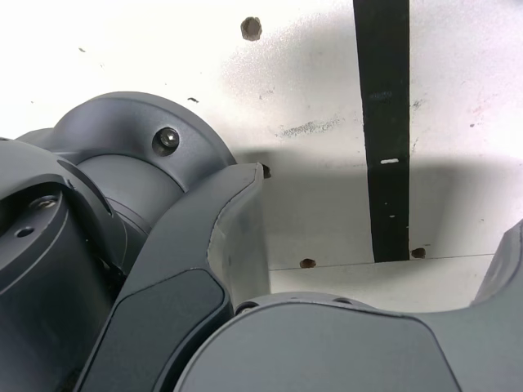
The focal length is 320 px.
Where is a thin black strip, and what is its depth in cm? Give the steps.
Position in the image: (385, 130)
Endpoints: (364, 131), (409, 131)
Size in pixels = 409 - 364 = 45 px
Real size: about 2.0 cm
Distance from the camera = focal length * real size / size in pixels = 320 * 2.0 / 45 = 14.2 cm
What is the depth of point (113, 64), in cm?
14.3
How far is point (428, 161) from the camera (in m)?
0.152
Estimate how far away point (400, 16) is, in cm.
12.0
